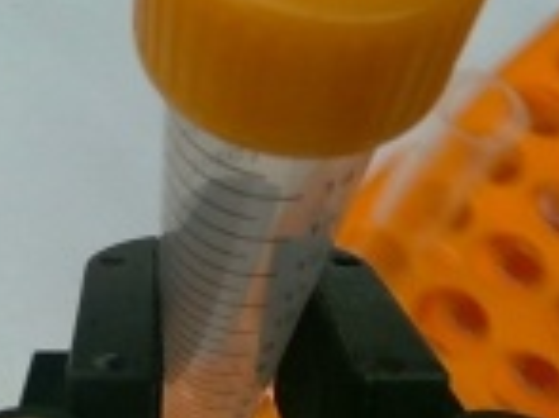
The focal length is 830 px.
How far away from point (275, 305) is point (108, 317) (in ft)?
0.059

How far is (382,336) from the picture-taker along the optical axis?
8.2cm

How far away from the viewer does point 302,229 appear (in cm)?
6.5

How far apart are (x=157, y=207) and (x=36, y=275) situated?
0.045 m

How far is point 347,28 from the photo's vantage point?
0.039 metres

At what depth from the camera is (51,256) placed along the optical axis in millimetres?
249

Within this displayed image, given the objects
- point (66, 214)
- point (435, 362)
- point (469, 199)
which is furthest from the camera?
point (66, 214)

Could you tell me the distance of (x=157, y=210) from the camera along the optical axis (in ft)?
0.861

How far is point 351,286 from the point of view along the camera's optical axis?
93 millimetres

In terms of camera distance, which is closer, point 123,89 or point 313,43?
point 313,43

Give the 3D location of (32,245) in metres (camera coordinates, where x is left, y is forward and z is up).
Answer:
(0.078, 0.250, -0.011)

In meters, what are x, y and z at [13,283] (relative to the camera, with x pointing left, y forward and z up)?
(0.081, 0.243, -0.023)

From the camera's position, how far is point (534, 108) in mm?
243

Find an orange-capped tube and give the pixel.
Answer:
(264, 169)

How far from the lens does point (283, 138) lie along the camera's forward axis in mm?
46

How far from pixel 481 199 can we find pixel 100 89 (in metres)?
0.135

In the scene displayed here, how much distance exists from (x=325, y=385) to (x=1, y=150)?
211mm

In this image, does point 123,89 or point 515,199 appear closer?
point 515,199
